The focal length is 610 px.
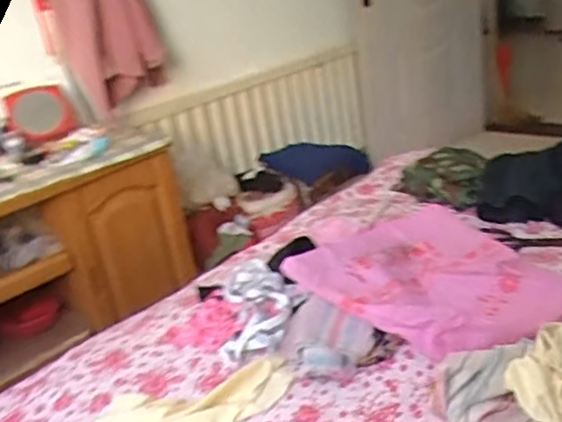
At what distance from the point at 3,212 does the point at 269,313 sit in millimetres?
705

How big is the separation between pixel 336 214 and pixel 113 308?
25.70 inches

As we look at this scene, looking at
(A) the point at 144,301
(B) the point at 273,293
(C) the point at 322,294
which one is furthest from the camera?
(A) the point at 144,301

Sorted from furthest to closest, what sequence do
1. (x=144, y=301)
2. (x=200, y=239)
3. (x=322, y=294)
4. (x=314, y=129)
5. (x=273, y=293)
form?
(x=314, y=129) → (x=200, y=239) → (x=144, y=301) → (x=273, y=293) → (x=322, y=294)

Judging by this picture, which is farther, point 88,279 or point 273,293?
point 88,279

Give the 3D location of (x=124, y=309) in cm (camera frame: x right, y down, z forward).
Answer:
(-42.3, 26.6, 165.3)

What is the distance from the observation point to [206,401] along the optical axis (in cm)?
85.3

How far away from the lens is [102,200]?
1.574 metres

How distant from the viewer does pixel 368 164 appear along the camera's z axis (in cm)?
288.7

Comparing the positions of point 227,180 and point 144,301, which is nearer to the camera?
point 144,301

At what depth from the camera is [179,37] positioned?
1928 millimetres

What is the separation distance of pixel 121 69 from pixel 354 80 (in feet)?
3.076

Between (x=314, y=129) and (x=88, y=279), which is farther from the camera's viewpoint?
(x=314, y=129)

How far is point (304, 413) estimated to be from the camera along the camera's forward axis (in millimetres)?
839

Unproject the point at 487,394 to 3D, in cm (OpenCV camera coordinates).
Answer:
(25.8, 22.8, 76.0)

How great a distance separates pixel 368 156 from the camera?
2835 mm

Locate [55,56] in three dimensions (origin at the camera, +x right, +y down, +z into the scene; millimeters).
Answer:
(-692, -474, 1872)

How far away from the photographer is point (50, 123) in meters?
1.710

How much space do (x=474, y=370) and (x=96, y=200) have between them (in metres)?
1.097

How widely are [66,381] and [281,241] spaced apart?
0.546 m

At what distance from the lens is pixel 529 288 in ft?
3.283

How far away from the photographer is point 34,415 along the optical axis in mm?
941

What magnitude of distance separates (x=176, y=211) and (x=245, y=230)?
42.2 cm
